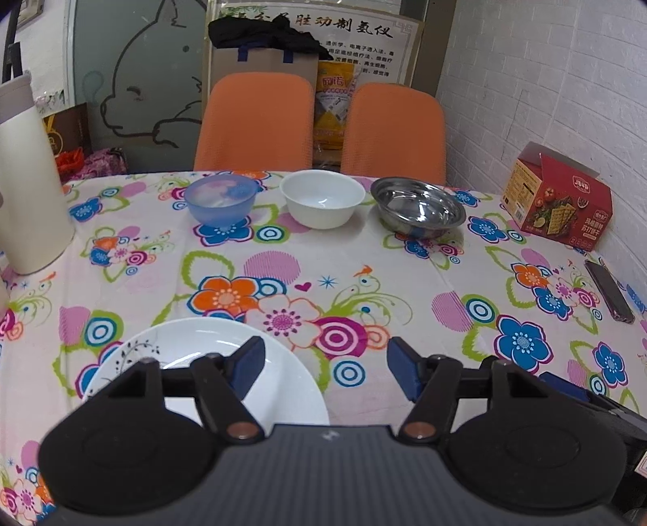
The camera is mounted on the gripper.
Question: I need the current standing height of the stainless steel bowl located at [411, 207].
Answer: roughly 4.4 centimeters

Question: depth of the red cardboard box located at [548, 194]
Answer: roughly 44.4 centimeters

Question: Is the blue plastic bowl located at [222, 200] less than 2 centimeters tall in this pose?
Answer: no

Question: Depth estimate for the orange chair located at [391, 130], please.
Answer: roughly 91.5 centimeters

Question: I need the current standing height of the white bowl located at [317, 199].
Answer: roughly 4.7 centimeters

